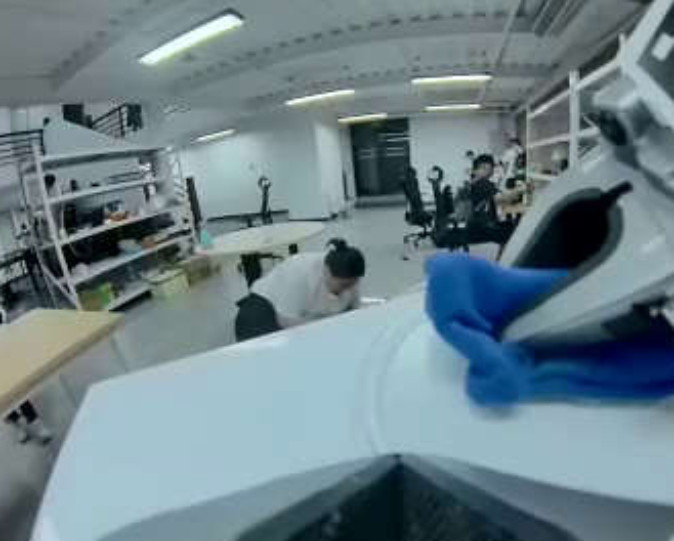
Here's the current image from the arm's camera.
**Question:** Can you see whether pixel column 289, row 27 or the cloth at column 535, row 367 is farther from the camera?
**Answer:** pixel column 289, row 27

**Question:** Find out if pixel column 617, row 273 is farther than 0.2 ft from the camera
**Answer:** yes

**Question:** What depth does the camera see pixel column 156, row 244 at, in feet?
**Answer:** about 13 ft

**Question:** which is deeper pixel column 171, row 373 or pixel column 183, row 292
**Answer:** pixel column 183, row 292

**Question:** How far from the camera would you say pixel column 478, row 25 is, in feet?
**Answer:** about 9 ft

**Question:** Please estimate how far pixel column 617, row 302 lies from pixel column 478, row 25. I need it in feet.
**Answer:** about 13 ft

